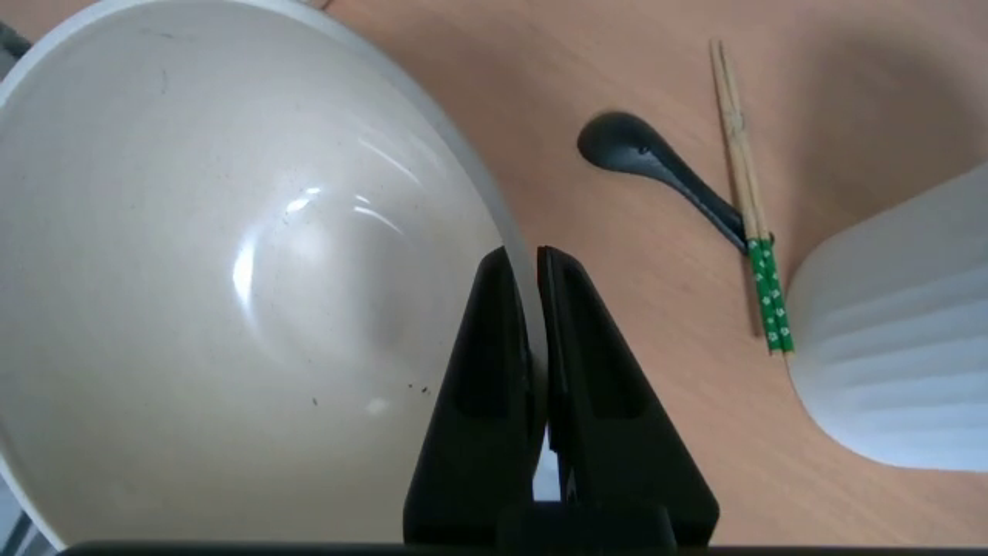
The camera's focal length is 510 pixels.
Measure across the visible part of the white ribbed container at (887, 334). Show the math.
Actual size ~ 13.7 cm
Edges: (887, 210), (887, 464)
Size in pixels = 464 - 210 = 254 px
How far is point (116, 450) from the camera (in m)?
0.143
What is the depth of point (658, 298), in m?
0.310
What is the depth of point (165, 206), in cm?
15.0
